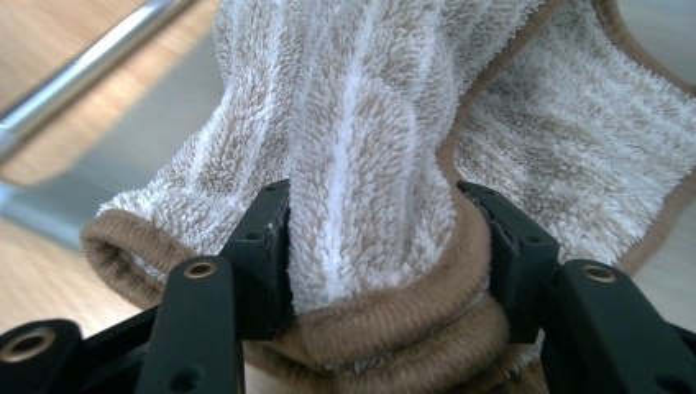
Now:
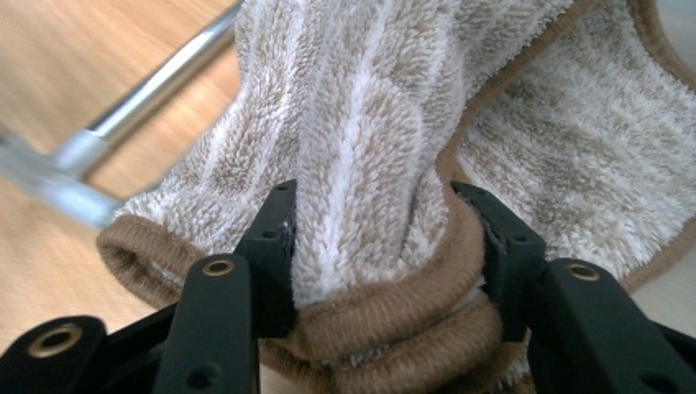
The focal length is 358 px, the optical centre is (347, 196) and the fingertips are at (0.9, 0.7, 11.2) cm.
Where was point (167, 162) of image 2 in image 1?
[77, 153]
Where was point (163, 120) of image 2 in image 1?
[74, 112]
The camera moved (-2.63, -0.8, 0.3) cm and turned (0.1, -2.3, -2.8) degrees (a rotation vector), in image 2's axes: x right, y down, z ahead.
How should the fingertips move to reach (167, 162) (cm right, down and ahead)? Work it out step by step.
Same point in image 1: (77, 153)
Lens distortion: small
Without the rotation = (77, 153) rotated by (-0.1, 2.3, 2.8) degrees = (101, 142)
Shift in x = 101 − 167 = -66 px
Pixels from centre = 101 − 347 = -246 px
Depth = (focal length × move right − pixels from centre × move ahead) / shift = (358 × (-2.63) − (-246) × 0.3) / (-66) = (-941.54 − (-73.8)) / (-66) = -867.74 / (-66) = 13.1 cm
Right of the camera = (x − centre x) × depth / focal length = (167 − 347) × 13.1 / 358 = -6.6 cm
Down from the camera = (y − centre y) × depth / focal length = (162 − 196) × 13.1 / 358 = -1.2 cm
From the fingertips = (right, down, depth) − fingertips = (-6.6, -1.2, 13.1) − (0.9, 0.7, 11.2) = (-7.5, -1.9, 1.9) cm
Would the fingertips close on that exact spot? no
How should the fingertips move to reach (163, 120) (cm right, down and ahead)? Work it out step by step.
Same point in image 1: (74, 112)
Lens distortion: small
Without the rotation = (74, 112) rotated by (-0.1, 2.3, 2.8) degrees = (100, 103)
Shift in x = 100 − 163 = -63 px
Pixels from centre = 100 − 347 = -247 px
Depth = (focal length × move right − pixels from centre × move ahead) / shift = (358 × (-2.63) − (-247) × 0.3) / (-63) = (-941.54 − (-74.1)) / (-63) = -867.44 / (-63) = 13.8 cm
Right of the camera = (x − centre x) × depth / focal length = (163 − 347) × 13.8 / 358 = -7.1 cm
Down from the camera = (y − centre y) × depth / focal length = (120 − 196) × 13.8 / 358 = -2.9 cm
From the fingertips = (right, down, depth) − fingertips = (-7.1, -2.9, 13.8) − (0.9, 0.7, 11.2) = (-8.0, -3.6, 2.6) cm
Would the fingertips close on that exact spot? no
